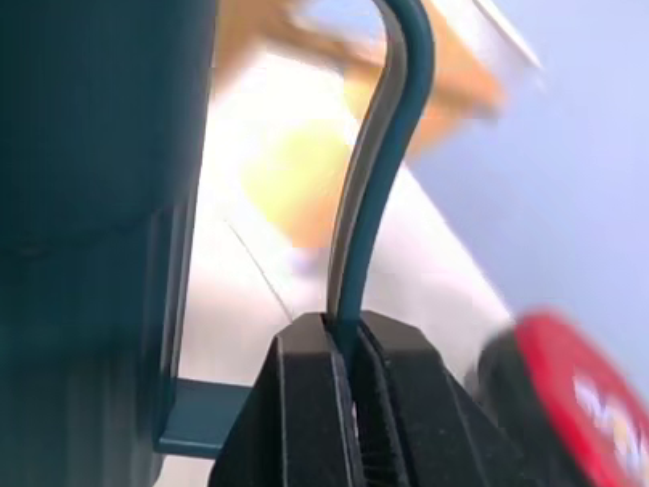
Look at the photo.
Q1. The surface at (93,245) — depth?
Options: 69 mm | 37 mm | 127 mm | 235 mm
A1. 69 mm

Q2. The surface at (23,325) — depth?
Options: 45 mm | 66 mm | 99 mm
A2. 66 mm

Q3. The surface at (5,311) — depth?
Options: 36 mm | 64 mm | 11 mm | 20 mm
A3. 64 mm

Q4. The surface at (351,343) — depth?
Options: 57 mm | 126 mm | 85 mm
A4. 85 mm

Q5. The surface at (240,436) — depth?
Options: 66 mm | 44 mm | 29 mm | 19 mm
A5. 66 mm

Q6. The surface at (299,433) — depth?
Options: 43 mm | 94 mm | 63 mm
A6. 63 mm

Q7. How far away from the viewer does the surface at (238,245) sit?
Options: 350 mm | 682 mm | 1330 mm
A7. 350 mm

